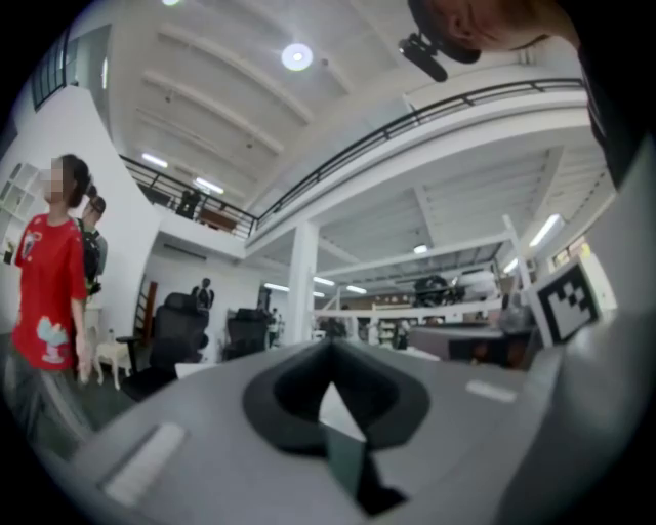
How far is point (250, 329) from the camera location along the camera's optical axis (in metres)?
1.703

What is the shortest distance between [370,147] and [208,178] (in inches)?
257.82

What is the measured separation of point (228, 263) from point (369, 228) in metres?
4.122

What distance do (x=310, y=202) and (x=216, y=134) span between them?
4.892m

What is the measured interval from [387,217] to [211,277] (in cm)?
462.3

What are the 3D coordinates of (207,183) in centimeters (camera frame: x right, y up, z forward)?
(-491.1, 321.5, 489.7)

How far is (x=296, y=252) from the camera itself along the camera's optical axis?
197.3cm

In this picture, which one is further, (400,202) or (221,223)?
(221,223)

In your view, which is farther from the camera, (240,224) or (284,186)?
(284,186)

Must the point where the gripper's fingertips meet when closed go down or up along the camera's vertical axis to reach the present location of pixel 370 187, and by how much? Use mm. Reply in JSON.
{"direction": "up", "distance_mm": 822}

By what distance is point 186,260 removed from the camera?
3239 millimetres

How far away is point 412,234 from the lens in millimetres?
2682

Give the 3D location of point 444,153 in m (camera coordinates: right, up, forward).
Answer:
(1.011, 0.957, 0.997)

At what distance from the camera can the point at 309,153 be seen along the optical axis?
3.520 metres

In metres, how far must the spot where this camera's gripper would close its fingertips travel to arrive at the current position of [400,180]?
1.644

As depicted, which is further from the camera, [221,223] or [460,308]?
[221,223]

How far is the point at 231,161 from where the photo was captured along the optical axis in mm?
4400

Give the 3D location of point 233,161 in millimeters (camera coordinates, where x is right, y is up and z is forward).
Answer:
(-3438, 3629, 4446)

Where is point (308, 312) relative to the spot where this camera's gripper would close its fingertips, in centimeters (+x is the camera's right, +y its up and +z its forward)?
(-24.4, -51.2, 157.8)

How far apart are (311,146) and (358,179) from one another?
275.5 centimetres

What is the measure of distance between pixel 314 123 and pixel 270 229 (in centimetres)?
358.9

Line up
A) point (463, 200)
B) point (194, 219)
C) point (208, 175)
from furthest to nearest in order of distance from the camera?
point (208, 175) → point (194, 219) → point (463, 200)

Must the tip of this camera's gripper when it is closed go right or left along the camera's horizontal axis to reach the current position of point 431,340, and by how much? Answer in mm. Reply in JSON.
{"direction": "right", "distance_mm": 94}

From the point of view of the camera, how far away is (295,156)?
3.594 m

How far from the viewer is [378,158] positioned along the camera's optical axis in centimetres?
138.8

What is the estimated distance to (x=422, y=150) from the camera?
1.143m

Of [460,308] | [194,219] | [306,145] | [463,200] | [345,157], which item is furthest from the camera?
[306,145]
